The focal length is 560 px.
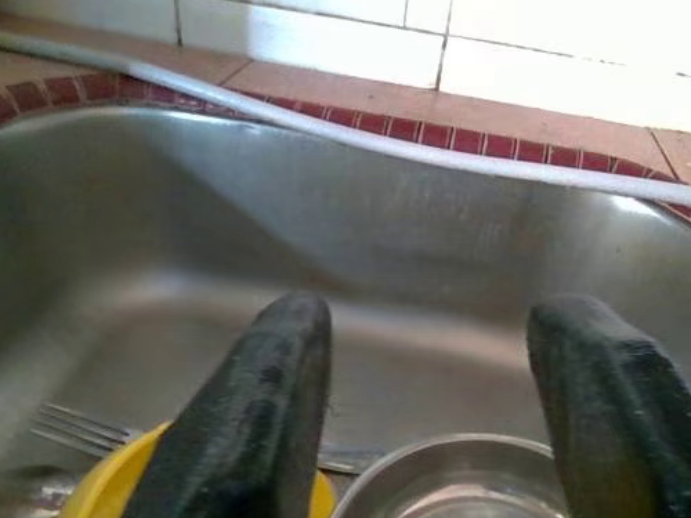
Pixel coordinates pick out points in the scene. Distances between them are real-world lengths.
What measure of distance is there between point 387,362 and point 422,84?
0.200 m

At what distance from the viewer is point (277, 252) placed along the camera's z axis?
15.22 inches

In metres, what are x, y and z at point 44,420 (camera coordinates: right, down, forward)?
(-0.177, 0.096, 0.337)

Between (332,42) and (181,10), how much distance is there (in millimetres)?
111

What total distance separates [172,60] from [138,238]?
12.6cm

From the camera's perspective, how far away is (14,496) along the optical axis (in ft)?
0.976

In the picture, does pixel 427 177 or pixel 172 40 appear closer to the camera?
pixel 427 177

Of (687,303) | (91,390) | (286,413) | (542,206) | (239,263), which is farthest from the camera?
(239,263)

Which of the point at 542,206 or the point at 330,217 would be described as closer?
the point at 542,206

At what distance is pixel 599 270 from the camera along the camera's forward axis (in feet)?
1.072

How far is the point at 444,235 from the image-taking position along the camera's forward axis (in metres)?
0.352

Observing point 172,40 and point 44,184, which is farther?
point 172,40

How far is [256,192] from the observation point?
365mm

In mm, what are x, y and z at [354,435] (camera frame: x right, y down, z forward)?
(6, 111, 346)

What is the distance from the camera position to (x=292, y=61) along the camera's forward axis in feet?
1.354

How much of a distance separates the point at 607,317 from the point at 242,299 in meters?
0.344

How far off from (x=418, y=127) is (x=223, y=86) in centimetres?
13.0

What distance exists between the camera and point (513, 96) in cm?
39.0

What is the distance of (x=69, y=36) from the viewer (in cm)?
41.2

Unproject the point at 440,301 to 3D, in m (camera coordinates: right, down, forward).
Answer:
(0.066, 0.030, 0.383)

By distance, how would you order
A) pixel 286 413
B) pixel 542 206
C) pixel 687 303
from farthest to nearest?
pixel 542 206 > pixel 687 303 > pixel 286 413

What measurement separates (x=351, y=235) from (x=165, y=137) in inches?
5.17

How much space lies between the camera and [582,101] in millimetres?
382
